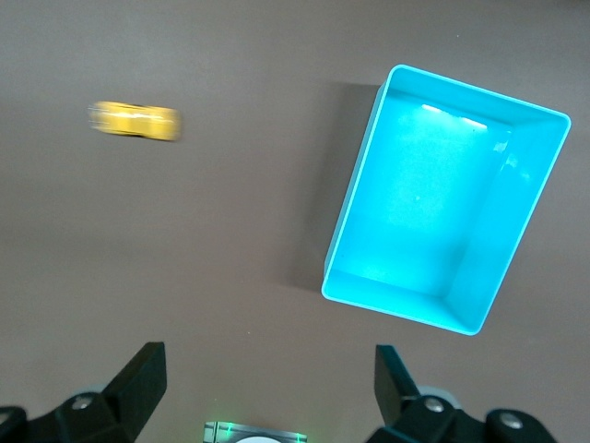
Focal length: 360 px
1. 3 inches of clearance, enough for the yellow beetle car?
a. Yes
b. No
a. Yes
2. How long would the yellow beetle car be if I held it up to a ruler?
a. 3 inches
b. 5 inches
b. 5 inches
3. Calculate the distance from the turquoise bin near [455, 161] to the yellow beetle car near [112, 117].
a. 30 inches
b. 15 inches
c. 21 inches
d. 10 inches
c. 21 inches
